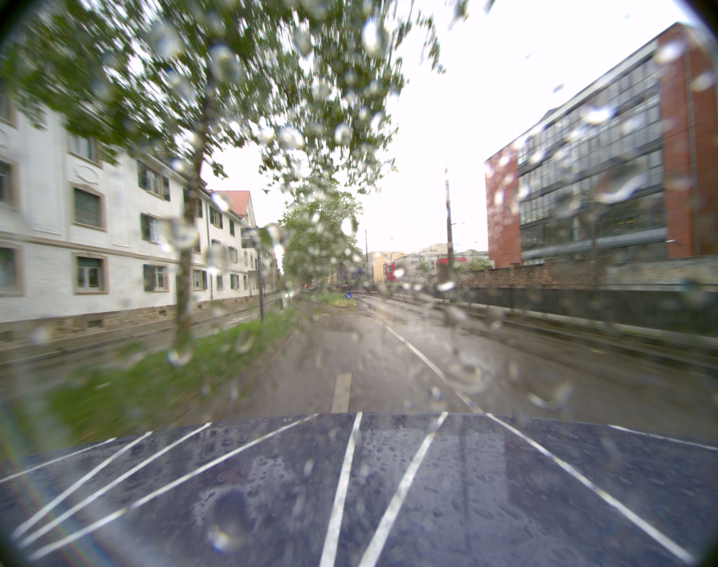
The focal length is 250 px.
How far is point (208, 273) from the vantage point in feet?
70.7

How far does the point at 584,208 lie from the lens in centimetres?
2292

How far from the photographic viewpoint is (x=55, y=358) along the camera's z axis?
765 cm

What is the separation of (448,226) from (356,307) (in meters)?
9.07

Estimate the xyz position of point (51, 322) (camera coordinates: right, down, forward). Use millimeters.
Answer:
(-11805, 1372, 9652)

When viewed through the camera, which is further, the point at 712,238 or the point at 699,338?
the point at 712,238

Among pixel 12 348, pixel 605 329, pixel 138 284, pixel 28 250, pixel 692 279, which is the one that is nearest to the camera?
pixel 605 329

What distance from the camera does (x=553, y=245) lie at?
1021 inches

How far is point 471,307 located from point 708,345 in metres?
7.55

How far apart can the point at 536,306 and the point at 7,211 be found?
57.9 ft

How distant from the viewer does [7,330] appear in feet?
27.6

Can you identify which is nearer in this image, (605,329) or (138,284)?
(605,329)

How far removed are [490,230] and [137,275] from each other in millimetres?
37434

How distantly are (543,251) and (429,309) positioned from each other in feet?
67.5

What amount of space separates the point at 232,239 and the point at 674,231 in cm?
3690

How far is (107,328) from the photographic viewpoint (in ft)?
38.9

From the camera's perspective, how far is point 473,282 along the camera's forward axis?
28306 millimetres

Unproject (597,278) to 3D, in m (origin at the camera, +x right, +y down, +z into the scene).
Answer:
(13.35, -0.42, 14.22)

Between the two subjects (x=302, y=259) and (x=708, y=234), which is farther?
(x=302, y=259)

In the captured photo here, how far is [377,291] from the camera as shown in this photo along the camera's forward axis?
34.4 m

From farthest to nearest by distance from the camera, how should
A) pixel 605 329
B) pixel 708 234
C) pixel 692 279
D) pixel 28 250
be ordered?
1. pixel 708 234
2. pixel 692 279
3. pixel 28 250
4. pixel 605 329

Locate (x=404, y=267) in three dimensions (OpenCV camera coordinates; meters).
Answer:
(10.49, -4.47, 60.08)

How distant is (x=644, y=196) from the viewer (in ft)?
61.1
